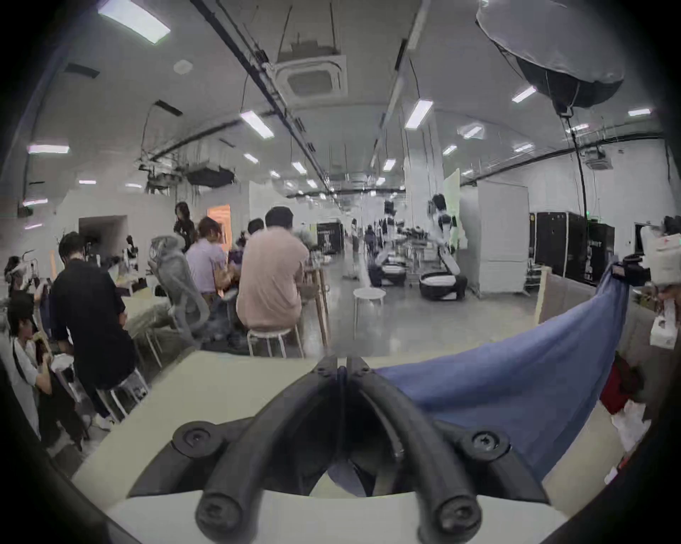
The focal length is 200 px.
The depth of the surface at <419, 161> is 4.9 meters.
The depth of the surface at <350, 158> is 7.2 meters.
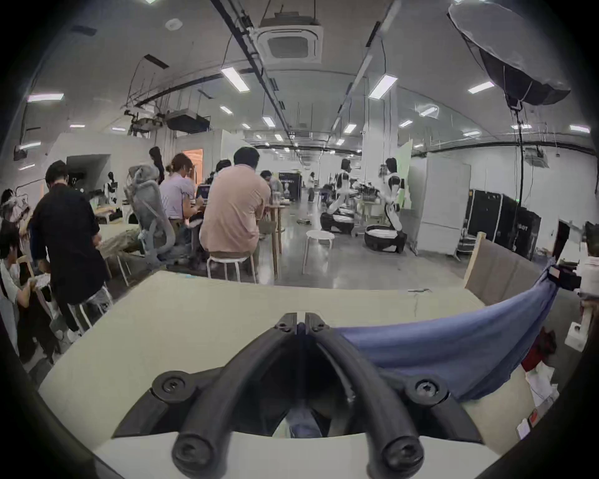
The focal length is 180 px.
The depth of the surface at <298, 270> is 2.1 meters.
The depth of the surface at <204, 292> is 0.7 meters.
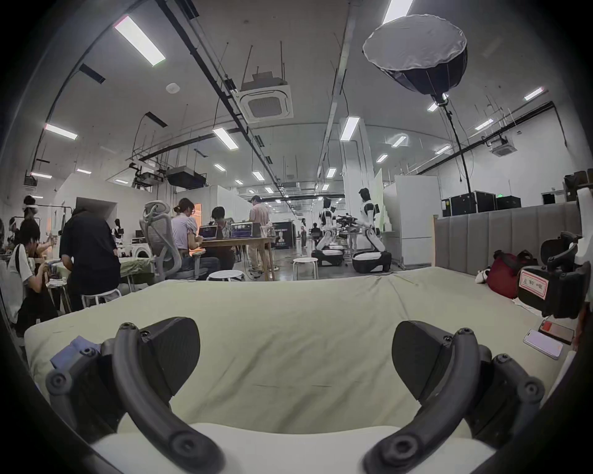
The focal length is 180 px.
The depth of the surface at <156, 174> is 5.3 meters.
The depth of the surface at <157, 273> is 1.3 meters.
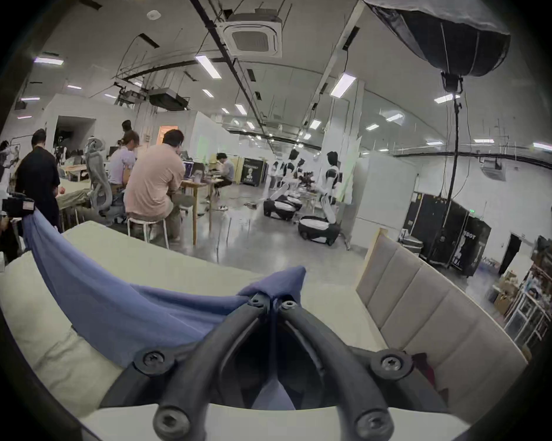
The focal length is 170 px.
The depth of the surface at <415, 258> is 0.5 meters.
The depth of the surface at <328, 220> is 2.8 meters.
